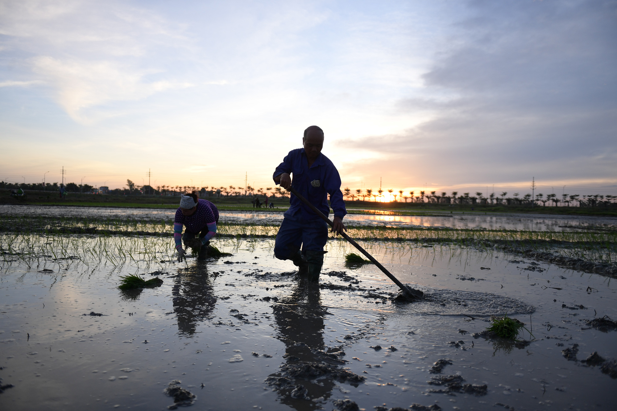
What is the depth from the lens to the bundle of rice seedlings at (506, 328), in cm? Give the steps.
Edge pixels: (492, 320), (518, 334)
True span across the view ≈ 21.6 cm
Apparent span = sqrt((518 - 492)^2 + (334 - 320)^2) = 30 px
Focal length ≈ 340 px
Depth = focal length * true span / apparent span = 340 * 21.6 / 30 = 244.8 cm
